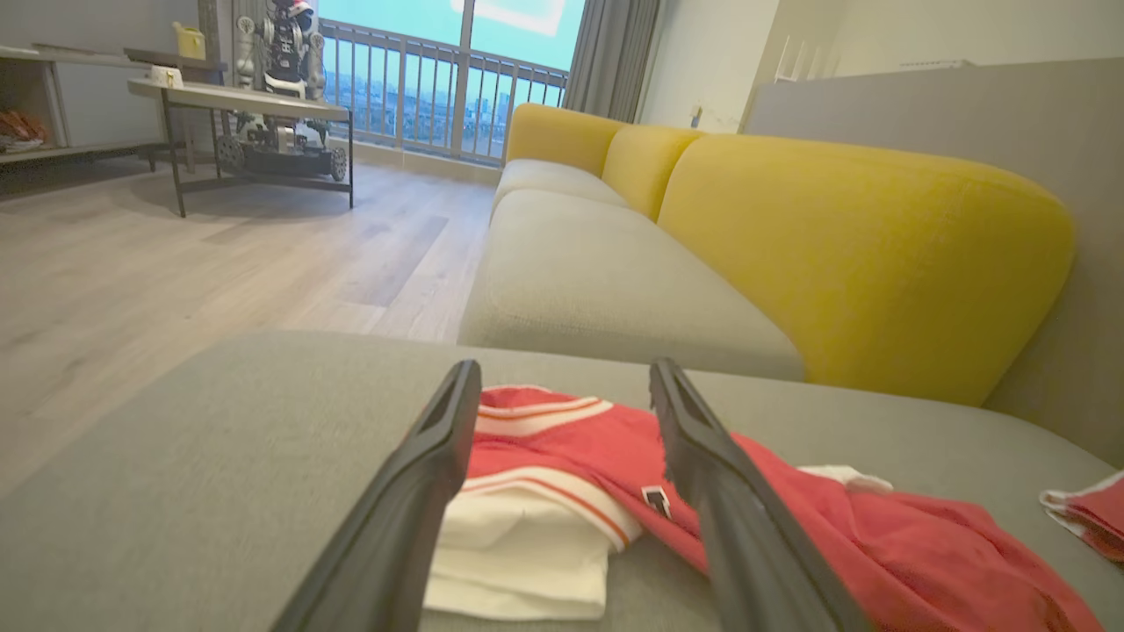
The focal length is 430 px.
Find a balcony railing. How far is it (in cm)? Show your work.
Location: (431, 112)
Edge pixels: (424, 150), (445, 44)
Size in pixels = √((445 − 424)² + (150 − 44)²) = 108 px
Real size ≈ 82.9 cm
Depth = focal length × real size / size in pixels = 430 × 82.9 / 108 = 330.1 cm
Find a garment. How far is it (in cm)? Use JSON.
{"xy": [938, 573], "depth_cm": 19.5}
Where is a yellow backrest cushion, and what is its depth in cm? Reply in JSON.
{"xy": [896, 251], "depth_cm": 61.9}
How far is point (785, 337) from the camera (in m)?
0.746
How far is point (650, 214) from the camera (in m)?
1.708
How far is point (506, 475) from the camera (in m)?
0.240
